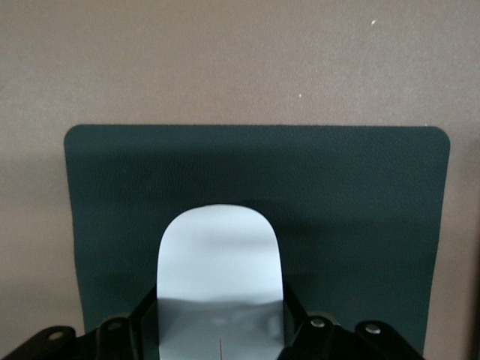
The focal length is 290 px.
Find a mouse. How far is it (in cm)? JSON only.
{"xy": [219, 256], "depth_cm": 14.1}
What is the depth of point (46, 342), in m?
0.100
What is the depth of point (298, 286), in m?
0.170
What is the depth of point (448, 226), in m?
0.161
